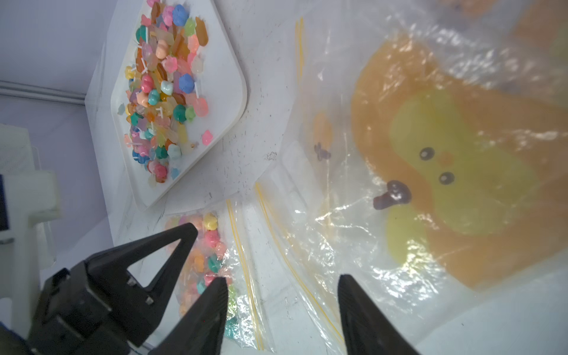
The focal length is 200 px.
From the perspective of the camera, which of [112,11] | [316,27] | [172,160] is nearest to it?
[316,27]

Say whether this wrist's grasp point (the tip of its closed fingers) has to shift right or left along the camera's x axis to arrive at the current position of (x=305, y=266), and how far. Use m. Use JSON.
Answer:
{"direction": "right", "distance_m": 0.025}

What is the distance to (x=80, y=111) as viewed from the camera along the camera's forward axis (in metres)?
0.664

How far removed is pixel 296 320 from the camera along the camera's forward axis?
216 mm

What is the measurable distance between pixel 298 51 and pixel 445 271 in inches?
7.83

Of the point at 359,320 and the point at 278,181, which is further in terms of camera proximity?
the point at 278,181

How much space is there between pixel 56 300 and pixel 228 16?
28.1 centimetres

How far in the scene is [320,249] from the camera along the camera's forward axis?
0.190 metres

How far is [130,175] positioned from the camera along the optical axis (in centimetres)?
44.1

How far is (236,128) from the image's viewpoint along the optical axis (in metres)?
0.244

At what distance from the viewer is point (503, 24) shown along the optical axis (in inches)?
4.35

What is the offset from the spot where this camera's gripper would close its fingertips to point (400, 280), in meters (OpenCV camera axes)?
(0.092, 0.026, 0.058)

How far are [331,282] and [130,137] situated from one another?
47.5 cm

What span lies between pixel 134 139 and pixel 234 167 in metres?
0.259

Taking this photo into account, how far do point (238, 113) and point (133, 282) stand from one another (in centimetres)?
17.2

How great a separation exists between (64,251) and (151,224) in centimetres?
38.3

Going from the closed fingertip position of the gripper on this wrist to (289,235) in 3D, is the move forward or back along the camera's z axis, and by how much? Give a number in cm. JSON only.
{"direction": "forward", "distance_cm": 11.5}

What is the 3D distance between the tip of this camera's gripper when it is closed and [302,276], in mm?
123

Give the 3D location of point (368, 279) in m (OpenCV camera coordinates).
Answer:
(0.074, 0.083, 0.166)

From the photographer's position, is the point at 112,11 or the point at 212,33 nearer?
the point at 212,33

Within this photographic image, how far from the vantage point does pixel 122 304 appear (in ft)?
0.473

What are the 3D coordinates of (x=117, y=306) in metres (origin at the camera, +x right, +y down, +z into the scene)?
(-0.117, 0.089, 0.142)

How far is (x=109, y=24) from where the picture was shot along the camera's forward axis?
0.467 meters

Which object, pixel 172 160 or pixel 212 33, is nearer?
pixel 212 33

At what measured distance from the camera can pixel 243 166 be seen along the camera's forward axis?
243mm

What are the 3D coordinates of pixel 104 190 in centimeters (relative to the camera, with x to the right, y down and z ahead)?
(-54.3, 4.9, 61.4)

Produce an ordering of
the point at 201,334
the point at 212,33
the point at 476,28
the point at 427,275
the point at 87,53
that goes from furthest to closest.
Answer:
the point at 87,53, the point at 212,33, the point at 427,275, the point at 476,28, the point at 201,334
